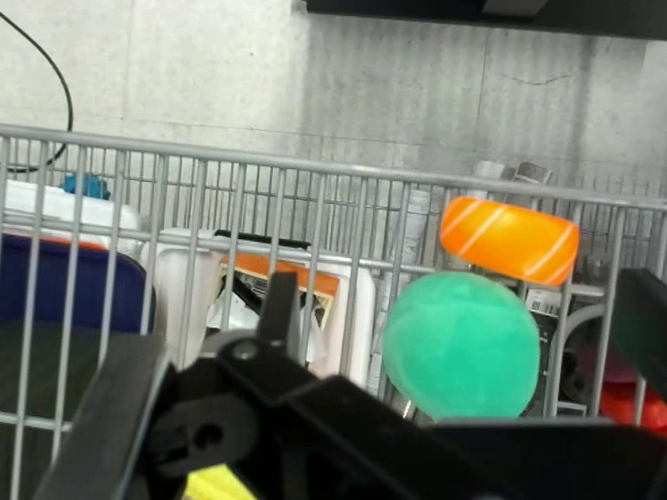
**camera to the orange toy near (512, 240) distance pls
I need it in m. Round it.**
0.24 meters

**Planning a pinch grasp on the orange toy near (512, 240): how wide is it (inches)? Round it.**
1 inch

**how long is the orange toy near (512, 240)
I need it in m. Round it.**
0.06 meters

